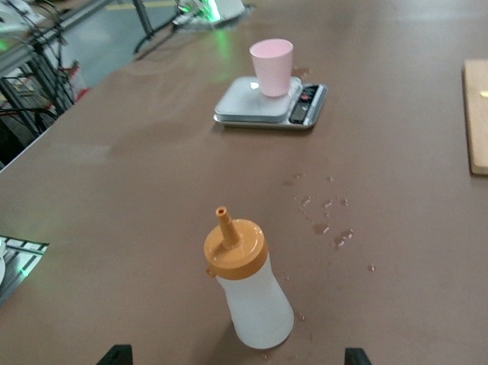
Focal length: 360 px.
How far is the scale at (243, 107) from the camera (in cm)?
70.9
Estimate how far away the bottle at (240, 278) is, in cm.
31.2
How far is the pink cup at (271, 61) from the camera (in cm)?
63.2
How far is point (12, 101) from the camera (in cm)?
157.1
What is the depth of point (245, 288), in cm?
31.4
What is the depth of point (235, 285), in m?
0.31
